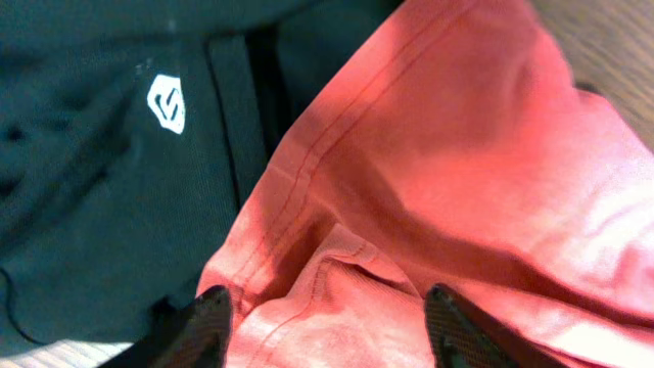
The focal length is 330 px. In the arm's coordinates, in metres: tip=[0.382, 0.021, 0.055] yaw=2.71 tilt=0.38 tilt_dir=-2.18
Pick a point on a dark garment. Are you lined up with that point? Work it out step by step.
Dark garment: at (126, 192)
Going straight down, the gripper lands at: (320, 264)
Offset right in the picture ~ -0.074 m
Offset up in the picture ~ 0.027 m
Picture right, in the arm's axes = (cos(yaw), sin(yaw)) = (cos(2.71), sin(2.71)) = (-0.908, 0.418)
Picture up, in the arm's axes = (-sin(yaw), cos(yaw)) = (-0.418, -0.908)
Move = offset right * picture right + offset up * picture up = -0.074 * (-0.908, 0.418) + 0.027 * (-0.418, -0.908) = (0.056, -0.055) m
Target = tip + move = (0.382, 0.021) + (0.056, -0.055) = (0.438, -0.034) m
Distance to move = sqrt(0.056**2 + (-0.055)**2) = 0.078 m
Lined up (within 0.02 m)? 0.078 >= 0.02, so no
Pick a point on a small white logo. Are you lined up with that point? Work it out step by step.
Small white logo: at (165, 95)
Going straight down, the gripper lands at: (320, 264)
Offset right in the picture ~ -0.055 m
Offset up in the picture ~ 0.063 m
Picture right, in the arm's axes = (cos(yaw), sin(yaw)) = (cos(2.71), sin(2.71)) = (-0.908, 0.418)
Picture up, in the arm's axes = (-sin(yaw), cos(yaw)) = (-0.418, -0.908)
Move = offset right * picture right + offset up * picture up = -0.055 * (-0.908, 0.418) + 0.063 * (-0.418, -0.908) = (0.024, -0.080) m
Target = tip + move = (0.382, 0.021) + (0.024, -0.080) = (0.406, -0.059) m
Distance to move = sqrt(0.024**2 + (-0.080)**2) = 0.084 m
Lined up (within 0.02 m)? 0.084 >= 0.02, so no
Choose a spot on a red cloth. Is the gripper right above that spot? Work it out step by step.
Red cloth: at (460, 174)
Going straight down, the gripper lands at: (320, 264)
Offset right in the picture ~ 0.062 m
Offset up in the picture ~ 0.034 m
Picture right, in the arm's axes = (cos(yaw), sin(yaw)) = (cos(2.71), sin(2.71)) = (-0.908, 0.418)
Picture up, in the arm's axes = (-sin(yaw), cos(yaw)) = (-0.418, -0.908)
Move = offset right * picture right + offset up * picture up = 0.062 * (-0.908, 0.418) + 0.034 * (-0.418, -0.908) = (-0.071, -0.005) m
Target = tip + move = (0.382, 0.021) + (-0.071, -0.005) = (0.311, 0.016) m
Distance to move = sqrt((-0.071)**2 + (-0.005)**2) = 0.071 m
Lined up (within 0.02 m)? 0.071 >= 0.02, so no
